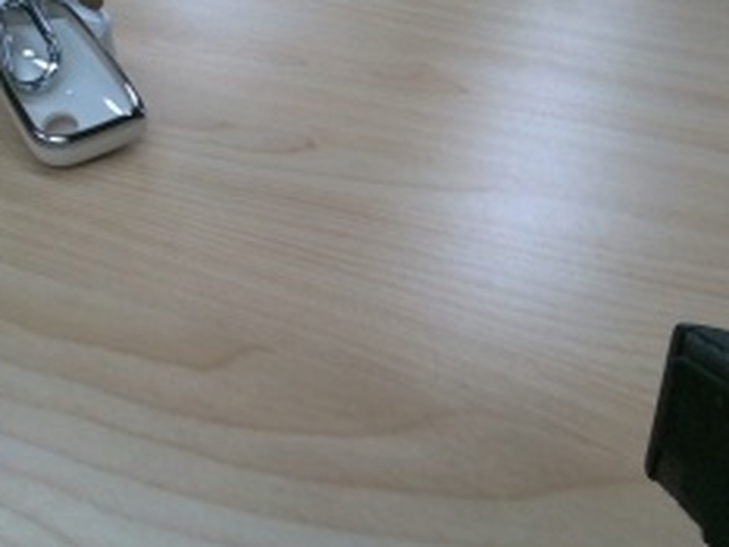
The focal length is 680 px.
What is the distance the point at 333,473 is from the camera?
15.5 cm

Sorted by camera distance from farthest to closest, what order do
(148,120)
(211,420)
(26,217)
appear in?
(148,120) → (26,217) → (211,420)

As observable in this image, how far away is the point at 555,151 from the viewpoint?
0.867 feet

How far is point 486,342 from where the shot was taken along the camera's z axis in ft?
0.62

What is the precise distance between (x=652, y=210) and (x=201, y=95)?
0.17 m

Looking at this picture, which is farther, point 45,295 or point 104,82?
point 104,82

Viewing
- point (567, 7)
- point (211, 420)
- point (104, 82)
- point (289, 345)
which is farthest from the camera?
point (567, 7)

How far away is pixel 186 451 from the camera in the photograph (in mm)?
153

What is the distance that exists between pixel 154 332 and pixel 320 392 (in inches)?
1.87

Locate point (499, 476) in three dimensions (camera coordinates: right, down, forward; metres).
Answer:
(0.031, 0.047, 0.161)

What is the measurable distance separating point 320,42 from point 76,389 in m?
0.20

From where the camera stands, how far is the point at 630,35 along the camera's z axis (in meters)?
0.34

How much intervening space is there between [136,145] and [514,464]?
0.540 ft

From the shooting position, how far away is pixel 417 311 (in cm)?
19.6

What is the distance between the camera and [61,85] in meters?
0.22

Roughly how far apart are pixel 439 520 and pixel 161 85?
0.20 m

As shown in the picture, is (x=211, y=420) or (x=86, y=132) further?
(x=86, y=132)

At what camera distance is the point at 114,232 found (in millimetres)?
203

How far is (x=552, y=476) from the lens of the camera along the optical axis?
163 mm

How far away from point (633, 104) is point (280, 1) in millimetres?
167

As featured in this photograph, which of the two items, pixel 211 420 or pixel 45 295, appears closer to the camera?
pixel 211 420

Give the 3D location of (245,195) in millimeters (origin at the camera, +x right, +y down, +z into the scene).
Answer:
(-40, -26, 224)

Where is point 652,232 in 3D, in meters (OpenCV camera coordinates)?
(0.092, -0.013, 0.236)
